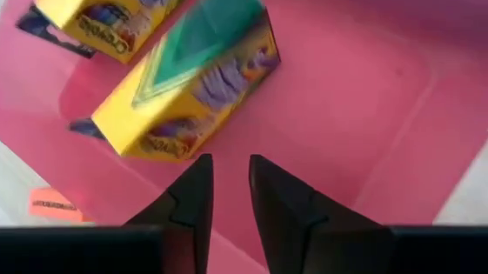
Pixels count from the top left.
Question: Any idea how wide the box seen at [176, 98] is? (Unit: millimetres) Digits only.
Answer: 96

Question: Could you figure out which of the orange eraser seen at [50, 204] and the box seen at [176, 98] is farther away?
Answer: orange eraser

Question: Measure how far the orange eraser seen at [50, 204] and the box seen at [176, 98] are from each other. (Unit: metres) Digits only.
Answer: 0.162

